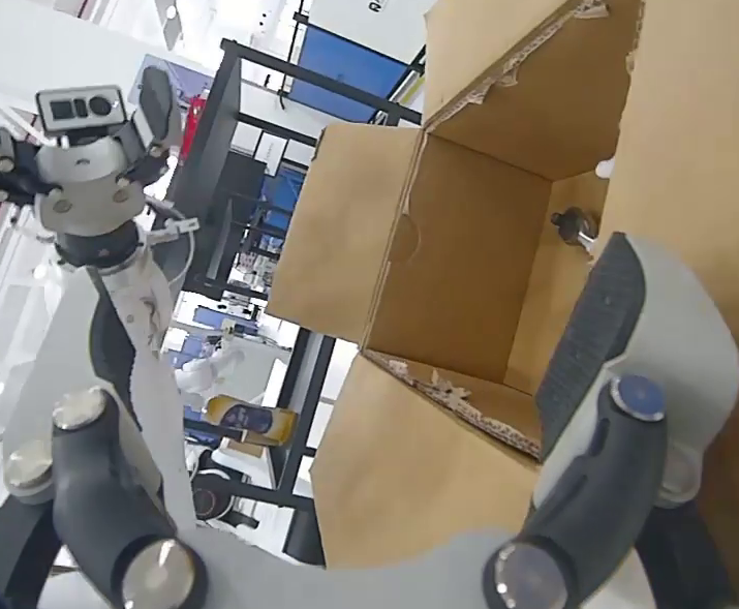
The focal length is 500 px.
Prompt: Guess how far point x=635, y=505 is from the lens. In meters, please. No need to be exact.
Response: Looks like 0.07 m.

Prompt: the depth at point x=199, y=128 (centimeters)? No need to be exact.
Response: Around 88 cm.

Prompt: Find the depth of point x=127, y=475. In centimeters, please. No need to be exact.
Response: I'd estimate 7 cm.

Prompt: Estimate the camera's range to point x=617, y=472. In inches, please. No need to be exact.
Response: Depth: 3 in.

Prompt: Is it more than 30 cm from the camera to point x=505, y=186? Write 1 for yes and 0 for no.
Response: 1

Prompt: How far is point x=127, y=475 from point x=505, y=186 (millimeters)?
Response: Just about 487 mm.

